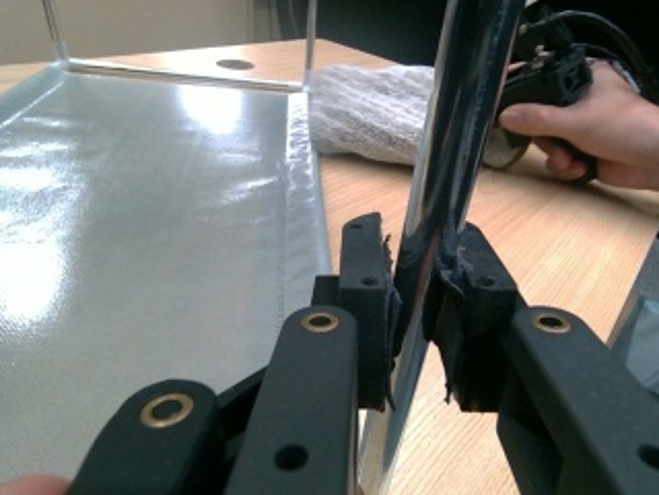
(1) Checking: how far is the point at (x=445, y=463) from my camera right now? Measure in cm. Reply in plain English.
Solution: From the viewpoint of this photo, the point at (x=445, y=463) is 17.2 cm away.
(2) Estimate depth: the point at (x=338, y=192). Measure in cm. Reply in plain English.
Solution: From the viewpoint of this photo, the point at (x=338, y=192) is 34.1 cm away.
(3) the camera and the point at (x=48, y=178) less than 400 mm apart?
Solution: yes
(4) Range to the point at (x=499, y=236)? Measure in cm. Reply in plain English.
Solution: From where the picture was taken, the point at (x=499, y=236) is about 31.1 cm away.
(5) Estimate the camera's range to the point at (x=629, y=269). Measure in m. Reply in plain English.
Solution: The estimated depth of the point at (x=629, y=269) from the camera is 0.293 m.
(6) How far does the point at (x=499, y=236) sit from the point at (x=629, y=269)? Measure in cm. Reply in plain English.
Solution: Going straight from the point at (x=629, y=269) to the point at (x=499, y=236) covers 9.1 cm.
